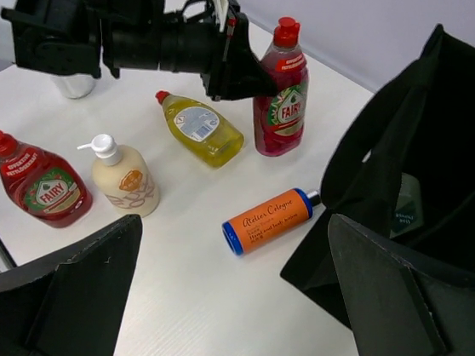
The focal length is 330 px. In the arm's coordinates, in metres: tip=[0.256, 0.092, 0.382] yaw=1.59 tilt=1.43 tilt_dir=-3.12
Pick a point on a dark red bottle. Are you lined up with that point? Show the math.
Dark red bottle: pixel (278, 115)
Going straight down, the gripper lands at: (241, 333)
Error right in the picture ≈ 0.055 m
Error up in the picture ≈ 0.257 m
Picture right, in the arm's axes = (cos(yaw), sin(yaw)) = (cos(1.59), sin(1.59)) = (-0.019, 1.000)
Picture up, in the arm's axes = (-sin(yaw), cos(yaw)) = (-1.000, -0.019)
Move = error right × picture right + error up × picture up = 0.055 × (-0.019, 1.000) + 0.257 × (-1.000, -0.019) = (-0.258, 0.050) m
Target = tip + move = (0.256, 0.092) + (-0.258, 0.050) = (-0.002, 0.142) m
Distance to move = √((-0.258)² + 0.050²) = 0.263 m
Lined up (within 0.02 m)? 0.263 ≥ 0.02, so no
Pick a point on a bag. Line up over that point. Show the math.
Bag: pixel (432, 126)
Going straight down, the gripper lands at: (241, 333)
Error right in the picture ≈ 0.241 m
Error up in the picture ≈ 0.211 m
Picture right, in the arm's axes = (cos(yaw), sin(yaw)) = (cos(1.59), sin(1.59)) = (-0.019, 1.000)
Picture up, in the arm's axes = (-sin(yaw), cos(yaw)) = (-1.000, -0.019)
Move = error right × picture right + error up × picture up = 0.241 × (-0.019, 1.000) + 0.211 × (-1.000, -0.019) = (-0.216, 0.237) m
Target = tip + move = (0.256, 0.092) + (-0.216, 0.237) = (0.040, 0.329) m
Distance to move = √((-0.216)² + 0.237²) = 0.321 m
Lined up to begin with (within 0.02 m)? 0.321 ≥ 0.02, so no
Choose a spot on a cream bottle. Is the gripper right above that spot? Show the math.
Cream bottle: pixel (121, 175)
Going straight down, the gripper lands at: (241, 333)
Error right in the picture ≈ -0.165 m
Error up in the picture ≈ 0.187 m
Picture right, in the arm's axes = (cos(yaw), sin(yaw)) = (cos(1.59), sin(1.59)) = (-0.019, 1.000)
Picture up, in the arm's axes = (-sin(yaw), cos(yaw)) = (-1.000, -0.019)
Move = error right × picture right + error up × picture up = -0.165 × (-0.019, 1.000) + 0.187 × (-1.000, -0.019) = (-0.184, -0.169) m
Target = tip + move = (0.256, 0.092) + (-0.184, -0.169) = (0.072, -0.077) m
Distance to move = √((-0.184)² + (-0.169)²) = 0.250 m
Lined up (within 0.02 m)? 0.250 ≥ 0.02, so no
